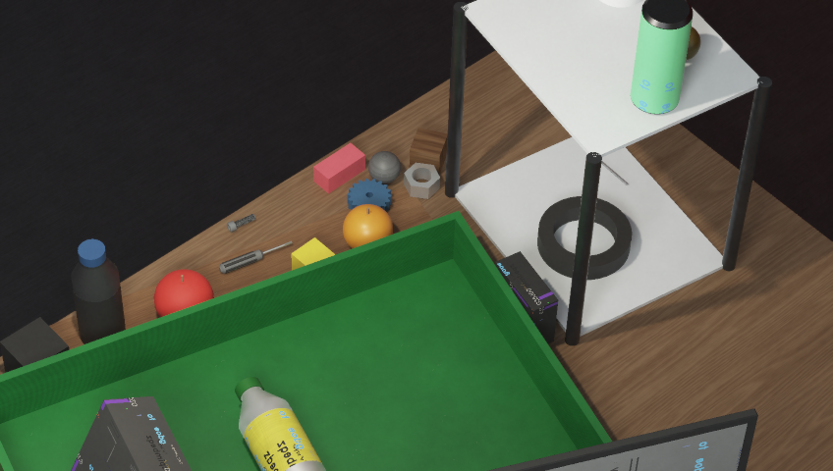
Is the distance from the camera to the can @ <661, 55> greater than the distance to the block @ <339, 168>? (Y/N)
N
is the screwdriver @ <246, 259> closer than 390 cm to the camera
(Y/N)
Y
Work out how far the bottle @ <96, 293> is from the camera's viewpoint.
251 cm
